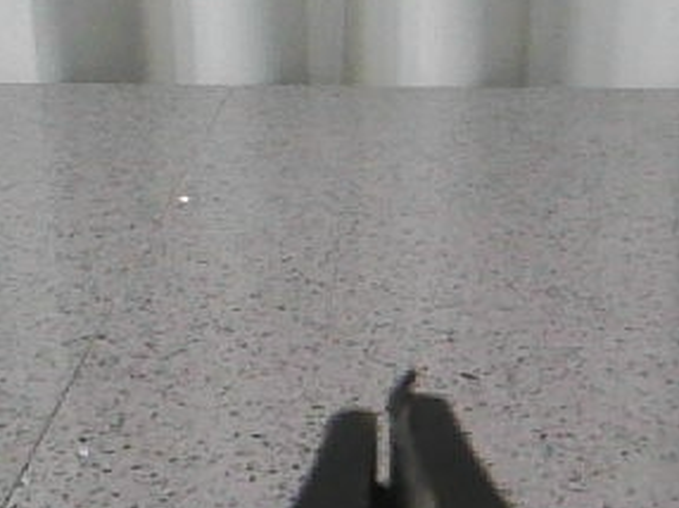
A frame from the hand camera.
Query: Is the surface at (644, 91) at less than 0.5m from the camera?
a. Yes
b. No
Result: b
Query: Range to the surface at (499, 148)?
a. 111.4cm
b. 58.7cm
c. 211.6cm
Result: b
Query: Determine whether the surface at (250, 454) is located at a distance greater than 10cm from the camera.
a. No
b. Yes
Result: b
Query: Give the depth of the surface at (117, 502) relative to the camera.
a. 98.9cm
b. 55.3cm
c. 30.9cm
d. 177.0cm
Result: c
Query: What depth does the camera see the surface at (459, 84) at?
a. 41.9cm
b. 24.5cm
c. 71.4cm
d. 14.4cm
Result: c
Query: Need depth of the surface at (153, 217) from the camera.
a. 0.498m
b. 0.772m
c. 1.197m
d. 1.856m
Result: a
